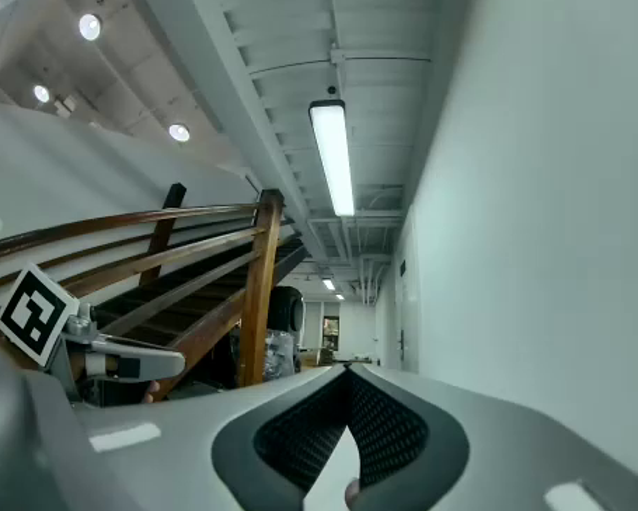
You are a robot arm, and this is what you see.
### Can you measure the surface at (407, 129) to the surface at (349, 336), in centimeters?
Looks like 379 centimeters.

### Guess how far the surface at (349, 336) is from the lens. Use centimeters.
It's roughly 413 centimeters from the lens.

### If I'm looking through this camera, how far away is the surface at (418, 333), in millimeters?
Its depth is about 1319 millimeters.

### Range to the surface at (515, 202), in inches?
I'd estimate 16 inches.

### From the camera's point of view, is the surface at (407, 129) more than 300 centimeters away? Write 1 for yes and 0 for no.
0

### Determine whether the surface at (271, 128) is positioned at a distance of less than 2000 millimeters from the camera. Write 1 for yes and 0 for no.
1

